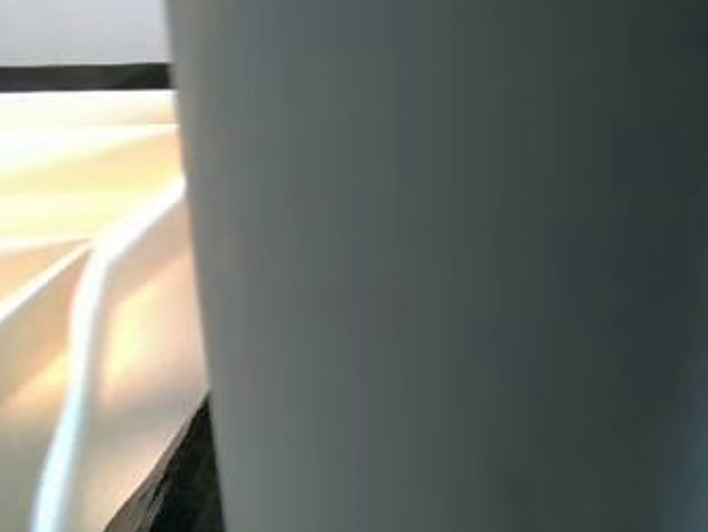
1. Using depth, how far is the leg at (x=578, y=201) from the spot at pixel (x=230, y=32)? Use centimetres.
Approximately 2.5 centimetres.
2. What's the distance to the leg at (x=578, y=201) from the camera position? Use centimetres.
Approximately 4.8 centimetres.
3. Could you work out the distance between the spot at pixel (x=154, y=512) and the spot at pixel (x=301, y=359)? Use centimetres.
Approximately 1.9 centimetres.
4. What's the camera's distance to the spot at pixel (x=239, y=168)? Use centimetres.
Approximately 5.9 centimetres.
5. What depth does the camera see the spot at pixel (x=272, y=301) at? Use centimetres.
Approximately 6.0 centimetres.
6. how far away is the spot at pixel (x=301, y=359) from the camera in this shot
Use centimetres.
Approximately 6.0 centimetres.
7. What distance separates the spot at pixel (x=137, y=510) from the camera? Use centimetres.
Approximately 6.9 centimetres.
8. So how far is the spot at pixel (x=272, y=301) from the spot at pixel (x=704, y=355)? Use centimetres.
Approximately 2.9 centimetres.
